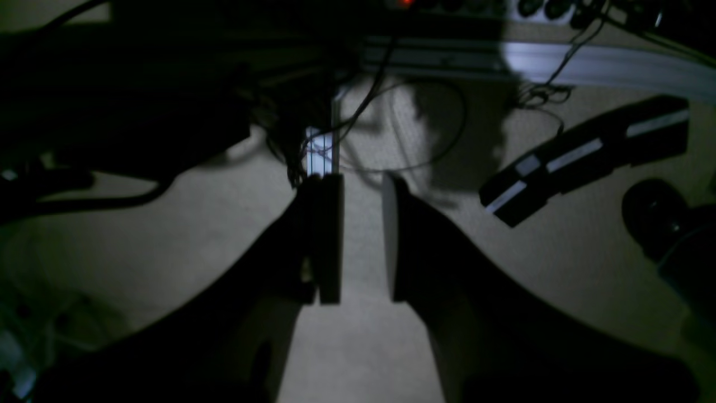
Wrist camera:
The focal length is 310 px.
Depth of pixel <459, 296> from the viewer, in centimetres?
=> 6.6
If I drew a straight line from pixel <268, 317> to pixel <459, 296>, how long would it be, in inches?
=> 1.7
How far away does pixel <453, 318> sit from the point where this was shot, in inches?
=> 2.8
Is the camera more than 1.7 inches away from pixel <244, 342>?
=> Yes.
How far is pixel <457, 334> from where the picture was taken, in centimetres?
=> 6.9
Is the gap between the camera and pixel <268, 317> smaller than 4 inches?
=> Yes.
